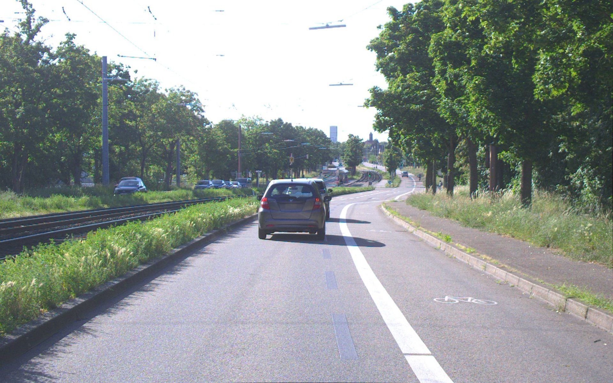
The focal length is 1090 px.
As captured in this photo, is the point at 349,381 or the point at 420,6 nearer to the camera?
the point at 349,381

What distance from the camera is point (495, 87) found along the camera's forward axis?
2966 centimetres

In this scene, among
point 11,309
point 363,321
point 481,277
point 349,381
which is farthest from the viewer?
point 481,277

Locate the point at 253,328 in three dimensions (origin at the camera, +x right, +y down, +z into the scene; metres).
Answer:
(-0.51, 1.40, 10.92)

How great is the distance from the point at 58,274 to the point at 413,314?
392cm

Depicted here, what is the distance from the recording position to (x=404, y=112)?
138ft

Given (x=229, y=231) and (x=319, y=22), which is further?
(x=319, y=22)

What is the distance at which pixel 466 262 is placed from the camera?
21038 millimetres

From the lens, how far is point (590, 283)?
15.2m

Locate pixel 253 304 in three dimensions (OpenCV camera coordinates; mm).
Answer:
(-608, 1377, 12929)

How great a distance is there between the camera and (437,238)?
29.5 metres

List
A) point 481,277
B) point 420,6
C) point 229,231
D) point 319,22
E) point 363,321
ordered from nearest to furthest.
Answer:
point 363,321 < point 481,277 < point 229,231 < point 420,6 < point 319,22

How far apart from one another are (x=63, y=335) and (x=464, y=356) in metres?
3.76

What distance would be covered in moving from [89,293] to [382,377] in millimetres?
5129

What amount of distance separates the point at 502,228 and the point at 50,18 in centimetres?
4201

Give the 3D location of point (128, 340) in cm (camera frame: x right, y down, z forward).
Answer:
(-161, 139, 1003)

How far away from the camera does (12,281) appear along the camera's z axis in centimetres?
1019

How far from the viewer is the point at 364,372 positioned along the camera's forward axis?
8.49 m

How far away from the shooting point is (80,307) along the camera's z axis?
37.2ft

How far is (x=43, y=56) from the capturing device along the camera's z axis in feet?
203

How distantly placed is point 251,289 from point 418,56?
88.4 ft

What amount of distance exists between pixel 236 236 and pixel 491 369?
1962 centimetres

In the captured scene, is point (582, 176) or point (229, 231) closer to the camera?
point (229, 231)
